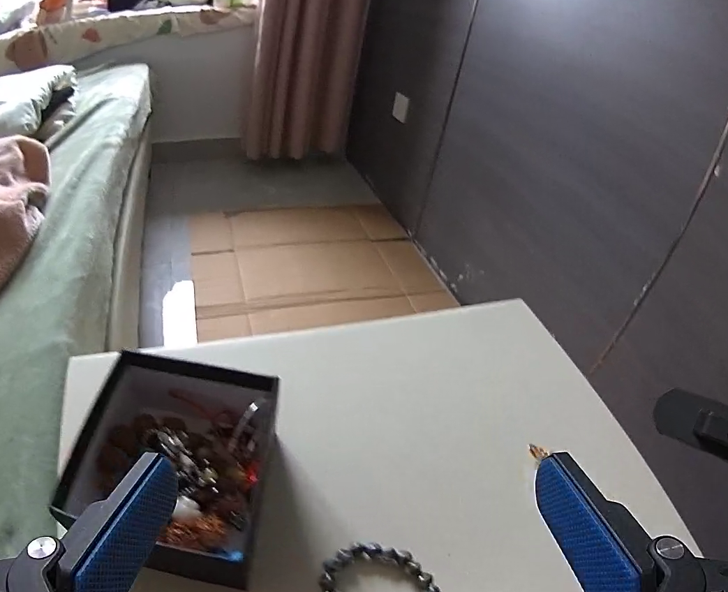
- Estimate the camera's range to the point at 258,22.
A: 11.8 centimetres
B: 56.6 centimetres
C: 124.1 centimetres
D: 25.8 centimetres
- C: 124.1 centimetres
- whats closer to the camera the point at 649,345 or the point at 162,114
A: the point at 649,345
B: the point at 162,114
- A: the point at 649,345
- The point at 479,401 or the point at 477,507, farther from camera?
A: the point at 477,507
B: the point at 479,401
- B: the point at 479,401
- Tell me the distance from the viewpoint to the point at 199,482.
A: 21.2 centimetres
B: 8.8 centimetres
C: 5.7 centimetres
D: 13.7 centimetres
- A: 21.2 centimetres
- How far apart, point to point, are the point at 162,114 and the point at 258,22?
A: 51.3 centimetres
B: 94.8 centimetres
- A: 51.3 centimetres
- Compute the norm of the vector from the point at 477,507 to the point at 541,553.
A: 5.7 centimetres
B: 11.9 centimetres
C: 8.2 centimetres
D: 17.2 centimetres
- A: 5.7 centimetres
